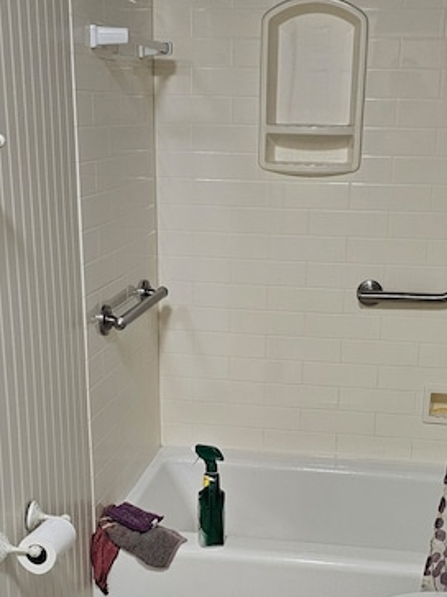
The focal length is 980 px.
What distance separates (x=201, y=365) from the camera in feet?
11.0

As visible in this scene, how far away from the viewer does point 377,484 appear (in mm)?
3197

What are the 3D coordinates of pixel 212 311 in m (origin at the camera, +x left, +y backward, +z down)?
(0.04, -3.32, 0.05)

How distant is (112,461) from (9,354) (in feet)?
2.86

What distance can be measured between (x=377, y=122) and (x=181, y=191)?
66cm

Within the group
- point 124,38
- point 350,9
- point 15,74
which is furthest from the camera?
point 350,9

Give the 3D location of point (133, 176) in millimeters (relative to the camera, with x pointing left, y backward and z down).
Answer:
(269, -3016, -360)

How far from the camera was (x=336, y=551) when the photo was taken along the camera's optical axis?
2.71m

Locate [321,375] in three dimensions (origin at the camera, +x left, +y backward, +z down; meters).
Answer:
(-0.33, -3.28, 0.26)

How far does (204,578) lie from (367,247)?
119 cm

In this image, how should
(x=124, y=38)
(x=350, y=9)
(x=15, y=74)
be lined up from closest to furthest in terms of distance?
(x=15, y=74) < (x=124, y=38) < (x=350, y=9)

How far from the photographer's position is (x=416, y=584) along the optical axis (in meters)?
2.53

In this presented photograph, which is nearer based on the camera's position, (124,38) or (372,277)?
(124,38)

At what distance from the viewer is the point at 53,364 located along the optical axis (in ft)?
7.61

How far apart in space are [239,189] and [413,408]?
0.92 meters

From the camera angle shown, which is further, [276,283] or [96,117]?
[276,283]

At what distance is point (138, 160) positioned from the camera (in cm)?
307

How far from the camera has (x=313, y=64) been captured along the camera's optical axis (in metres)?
3.13

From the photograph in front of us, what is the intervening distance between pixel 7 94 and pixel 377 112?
139 centimetres

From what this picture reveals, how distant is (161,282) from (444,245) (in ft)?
3.07

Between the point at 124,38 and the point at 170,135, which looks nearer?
the point at 124,38

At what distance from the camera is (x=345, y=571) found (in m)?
2.56

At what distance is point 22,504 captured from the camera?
83.5 inches
